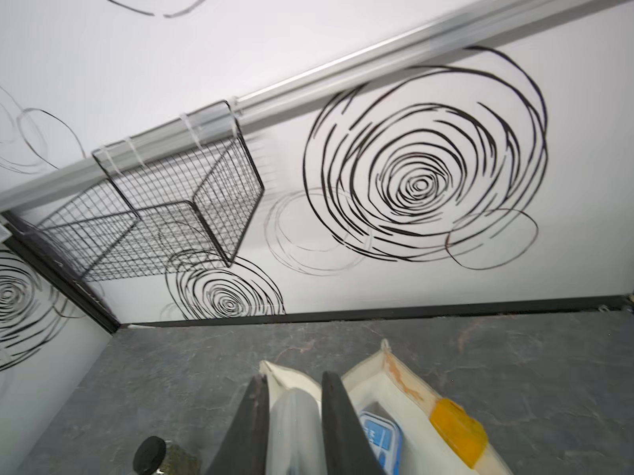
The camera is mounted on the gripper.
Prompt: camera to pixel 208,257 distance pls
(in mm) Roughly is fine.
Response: 579 mm

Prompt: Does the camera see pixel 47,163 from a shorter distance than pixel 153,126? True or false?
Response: false

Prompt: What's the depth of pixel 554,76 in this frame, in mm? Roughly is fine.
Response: 311 mm

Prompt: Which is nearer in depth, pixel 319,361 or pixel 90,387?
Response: pixel 319,361

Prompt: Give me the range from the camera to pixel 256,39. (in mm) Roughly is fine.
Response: 313 mm

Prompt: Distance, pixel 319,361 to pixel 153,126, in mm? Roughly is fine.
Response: 473 mm

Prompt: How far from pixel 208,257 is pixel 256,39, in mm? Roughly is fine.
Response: 412 mm

